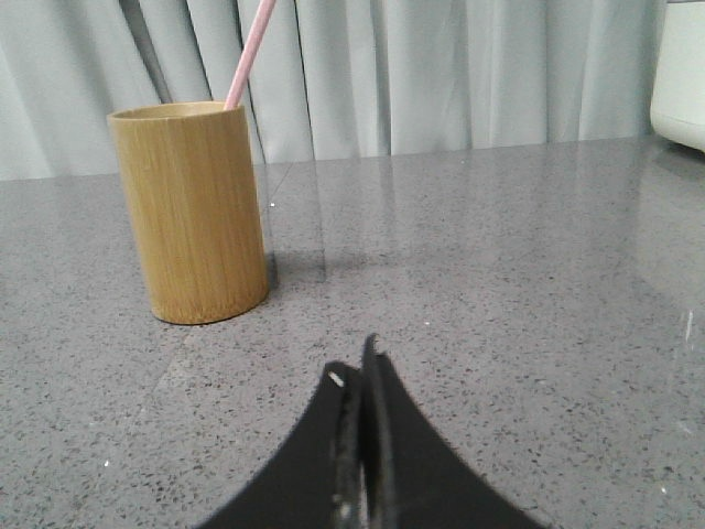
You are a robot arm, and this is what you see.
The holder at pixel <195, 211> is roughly 7.7 centimetres across.
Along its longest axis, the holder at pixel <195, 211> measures 15.0 centimetres.
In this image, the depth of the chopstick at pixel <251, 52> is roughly 32.2 centimetres.
